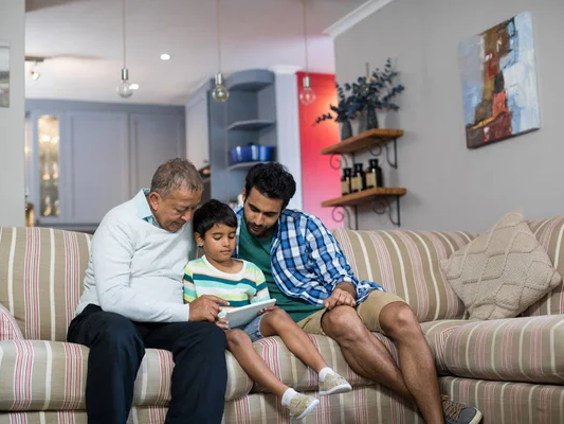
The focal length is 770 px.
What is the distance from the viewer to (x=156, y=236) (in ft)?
8.38

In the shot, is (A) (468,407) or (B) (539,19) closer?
(A) (468,407)

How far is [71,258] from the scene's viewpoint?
2905 millimetres

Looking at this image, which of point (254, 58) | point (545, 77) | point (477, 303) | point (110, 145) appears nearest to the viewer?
point (477, 303)

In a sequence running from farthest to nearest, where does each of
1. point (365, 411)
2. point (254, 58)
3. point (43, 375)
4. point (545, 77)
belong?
point (254, 58)
point (545, 77)
point (365, 411)
point (43, 375)

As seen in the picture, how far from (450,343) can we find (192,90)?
18.9ft

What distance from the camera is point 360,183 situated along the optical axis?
5328 mm

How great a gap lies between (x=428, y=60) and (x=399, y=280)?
2.02m

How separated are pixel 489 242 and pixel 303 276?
0.90 m

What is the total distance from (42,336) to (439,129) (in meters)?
2.85

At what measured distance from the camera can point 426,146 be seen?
486 centimetres

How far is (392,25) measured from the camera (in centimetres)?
526

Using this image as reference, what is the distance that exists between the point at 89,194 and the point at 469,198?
4.81 metres

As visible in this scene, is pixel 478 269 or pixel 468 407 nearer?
pixel 468 407

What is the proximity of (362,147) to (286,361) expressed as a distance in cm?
324

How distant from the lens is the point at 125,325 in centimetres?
224

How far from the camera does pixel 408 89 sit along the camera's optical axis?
16.6 ft

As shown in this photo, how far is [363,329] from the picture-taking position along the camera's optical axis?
254 centimetres

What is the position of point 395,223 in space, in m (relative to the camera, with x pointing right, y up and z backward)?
(0.77, -0.08, -5.23)

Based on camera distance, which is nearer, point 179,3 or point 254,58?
point 179,3

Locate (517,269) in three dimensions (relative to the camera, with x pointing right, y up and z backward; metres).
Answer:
(0.93, -0.23, -3.03)

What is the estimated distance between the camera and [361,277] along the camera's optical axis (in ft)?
10.7

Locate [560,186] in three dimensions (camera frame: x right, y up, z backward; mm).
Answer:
(1380, 129, -3809)
